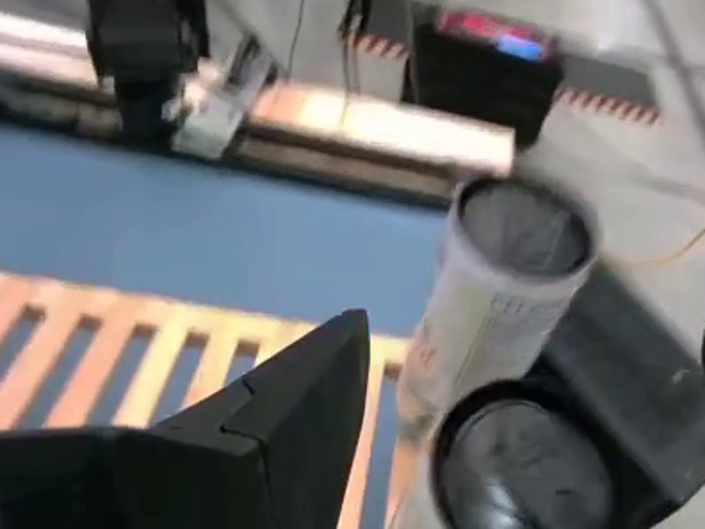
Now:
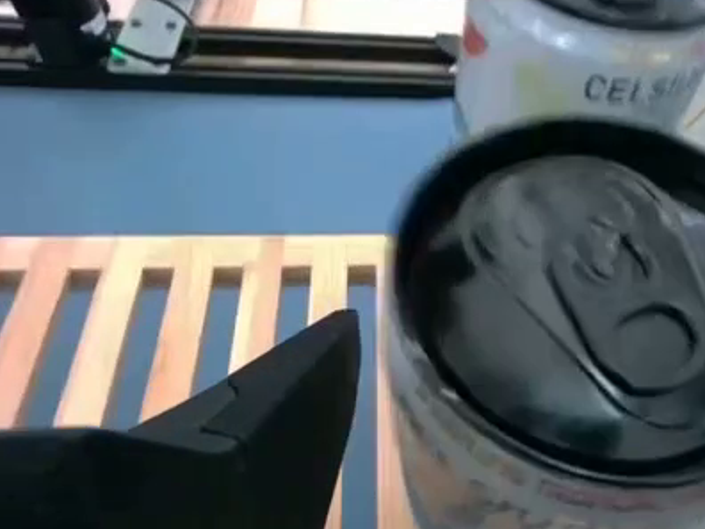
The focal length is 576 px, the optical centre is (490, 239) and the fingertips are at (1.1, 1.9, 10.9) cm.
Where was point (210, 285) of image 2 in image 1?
[234, 352]
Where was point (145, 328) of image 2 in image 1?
[179, 377]
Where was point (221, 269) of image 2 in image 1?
[244, 341]
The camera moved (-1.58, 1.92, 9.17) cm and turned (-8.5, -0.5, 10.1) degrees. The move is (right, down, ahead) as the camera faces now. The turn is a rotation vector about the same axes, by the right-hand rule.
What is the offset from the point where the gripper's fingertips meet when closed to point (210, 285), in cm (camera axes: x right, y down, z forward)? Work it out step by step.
Match in image 1: (234, 352)
Lens distortion: small
With the camera's turn undone = (234, 352) rotated by (8.5, 0.5, -10.1) degrees = (262, 307)
Parallax in x = 262 - 210 = 52 px
Pixels from centre = 262 - 490 = -228 px
Depth = (focal length * move right - pixels from centre * move ahead) / parallax = (576 * (-1.58) - (-228) * 9.17) / 52 = (-910.08 - (-2090.76)) / 52 = 1180.68 / 52 = 22.7 cm
Right of the camera = (x - centre x) * depth / focal length = (210 - 490) * 22.7 / 576 = -11.0 cm
Down from the camera = (y - centre y) * depth / focal length = (285 - 239) * 22.7 / 576 = 1.8 cm
Offset = (right, down, depth) - fingertips = (-11.0, 1.8, 22.7) - (1.1, 1.9, 10.9) = (-12.1, -0.1, 11.8) cm
Between the fingers? no
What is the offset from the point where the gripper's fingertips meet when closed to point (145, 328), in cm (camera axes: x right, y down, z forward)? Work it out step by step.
Match in image 1: (179, 377)
Lens distortion: small
With the camera's turn undone = (179, 377) rotated by (8.5, 0.5, -10.1) degrees = (215, 339)
Parallax in x = 215 - 145 = 70 px
Pixels from centre = 215 - 490 = -275 px
Depth = (focal length * move right - pixels from centre * move ahead) / parallax = (576 * (-1.58) - (-275) * 9.17) / 70 = (-910.08 - (-2521.75)) / 70 = 1611.67 / 70 = 23.0 cm
Right of the camera: about -14.0 cm
Down from the camera: about 3.6 cm
Offset = (right, down, depth) - fingertips = (-14.0, 3.6, 23.0) - (1.1, 1.9, 10.9) = (-15.1, 1.7, 12.1) cm
Between the fingers? no
